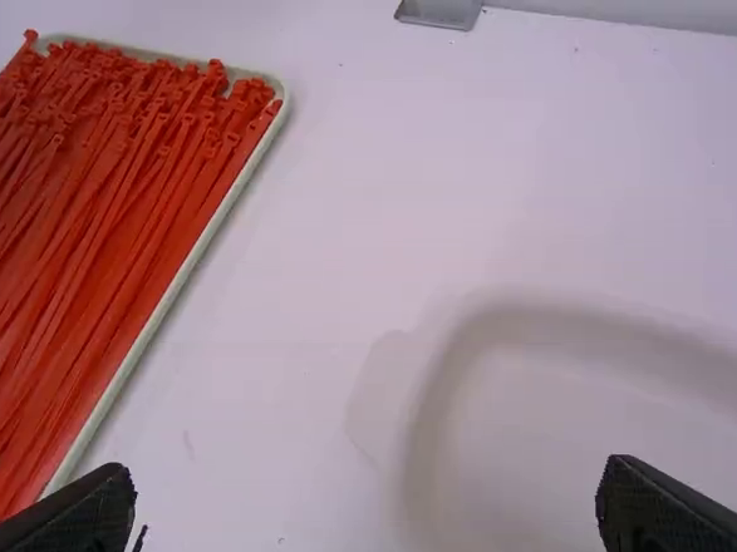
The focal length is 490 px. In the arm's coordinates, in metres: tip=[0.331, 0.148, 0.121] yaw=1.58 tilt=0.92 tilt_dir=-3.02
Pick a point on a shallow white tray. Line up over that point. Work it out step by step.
Shallow white tray: pixel (490, 413)
Going straight down, the gripper lands at: (409, 520)
Error right in the picture ≈ 0.039 m
Error up in the picture ≈ 0.051 m
Picture right, in the arm's axes = (cos(yaw), sin(yaw)) = (cos(1.58), sin(1.58)) = (-0.009, 1.000)
Picture up, in the arm's axes = (-sin(yaw), cos(yaw)) = (-1.000, -0.009)
Move = error right × picture right + error up × picture up = 0.039 × (-0.009, 1.000) + 0.051 × (-1.000, -0.009) = (-0.051, 0.039) m
Goal = tip + move = (0.331, 0.148) + (-0.051, 0.039) = (0.280, 0.187) m
Distance to move = √((-0.051)² + 0.039²) = 0.064 m
Lined up already (within 0.02 m)? 0.064 ≥ 0.02, so no
